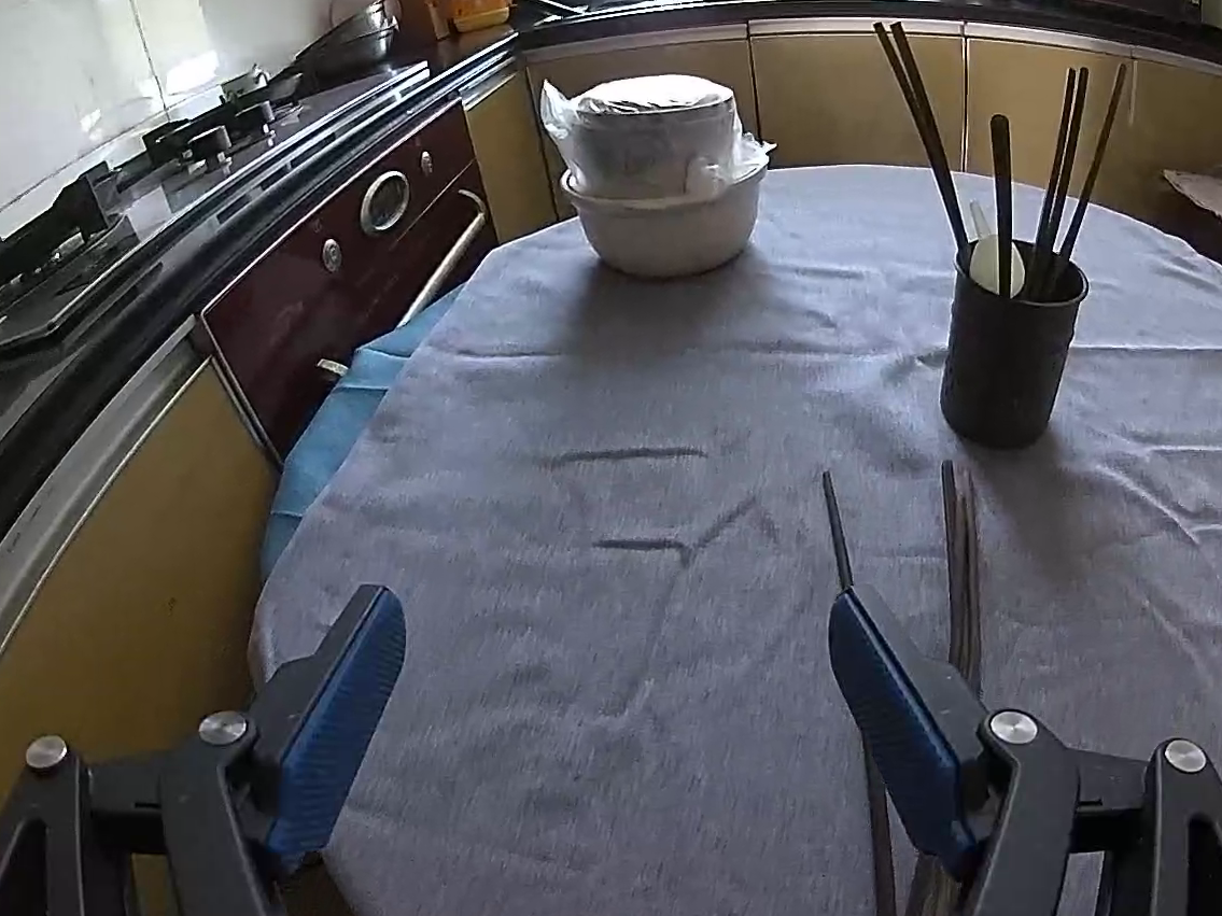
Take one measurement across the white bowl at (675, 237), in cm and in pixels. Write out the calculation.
Physical size ~ 14.8 cm
Edge pixels: (583, 226), (756, 217)
Size in the image = sqrt((756 - 583)**2 + (226 - 217)**2) = 173 px
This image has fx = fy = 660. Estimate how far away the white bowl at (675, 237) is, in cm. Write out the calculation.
Distance = focal length * physical size / size in the image = 660 * 14.8 / 173 = 56.5 cm
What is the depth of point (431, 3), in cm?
138.2
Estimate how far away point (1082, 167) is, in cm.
105.4
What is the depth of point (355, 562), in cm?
36.1
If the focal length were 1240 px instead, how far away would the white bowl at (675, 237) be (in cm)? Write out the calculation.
Distance = focal length * physical size / size in the image = 1240 * 14.8 / 173 = 106.1 cm
